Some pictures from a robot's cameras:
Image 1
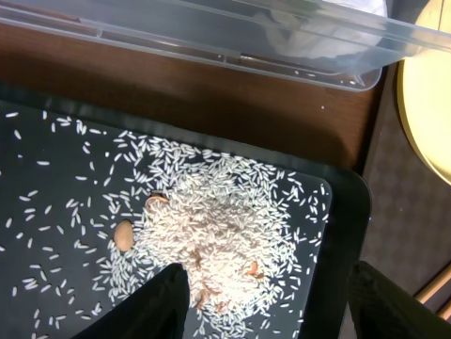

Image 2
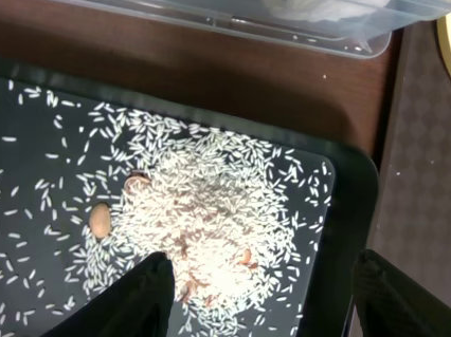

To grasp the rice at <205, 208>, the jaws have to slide left.
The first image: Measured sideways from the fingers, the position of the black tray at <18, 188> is 15.7 centimeters to the left.
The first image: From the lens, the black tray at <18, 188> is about 19.3 centimeters away.
